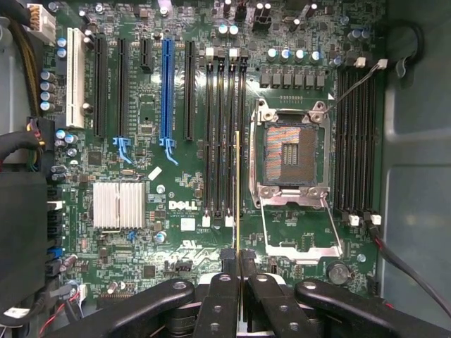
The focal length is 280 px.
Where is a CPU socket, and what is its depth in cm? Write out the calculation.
Pixel: (290, 154)
Opposite edges: (289, 109), (289, 201)
Apparent span = 201 − 109 = 92 px
True span ≈ 8.7 cm
Distance from the camera = focal length × true span / apparent span = 280 × 8.7 / 92 = 26.5 cm
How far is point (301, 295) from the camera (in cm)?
9.9
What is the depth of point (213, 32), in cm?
25.9
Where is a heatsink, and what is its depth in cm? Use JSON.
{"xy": [118, 204], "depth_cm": 25.6}
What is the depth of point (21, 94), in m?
0.239
